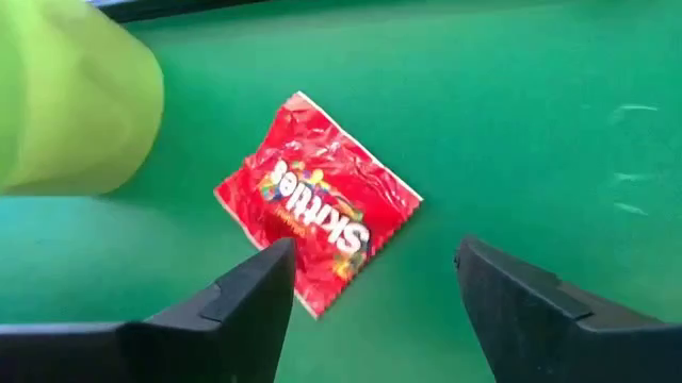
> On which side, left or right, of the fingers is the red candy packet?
left
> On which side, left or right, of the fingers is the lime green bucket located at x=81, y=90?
left
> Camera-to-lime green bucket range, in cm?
16.5
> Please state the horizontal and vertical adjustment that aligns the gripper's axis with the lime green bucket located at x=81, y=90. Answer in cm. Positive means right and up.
(-13.9, 4.4)
